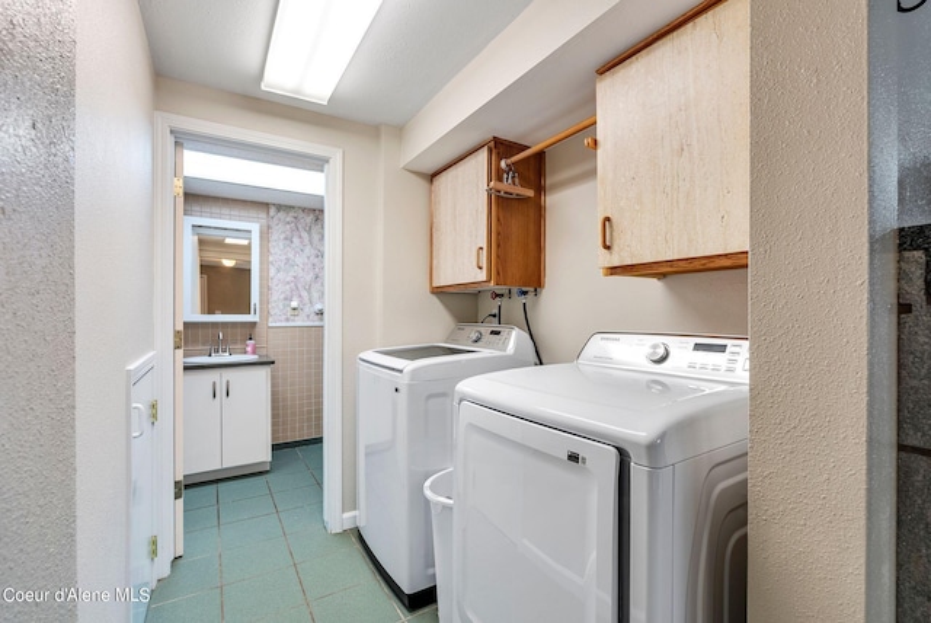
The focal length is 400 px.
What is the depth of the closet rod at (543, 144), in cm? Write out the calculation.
Endpoints: (500, 166), (596, 119)
Actual span ≈ 43.9 cm
Span in pixels = √((596 − 500)² + (166 − 119)²) = 107 px
Distance = focal length × actual span ÷ span in pixels = 400 × 43.9 ÷ 107 = 164.1 cm
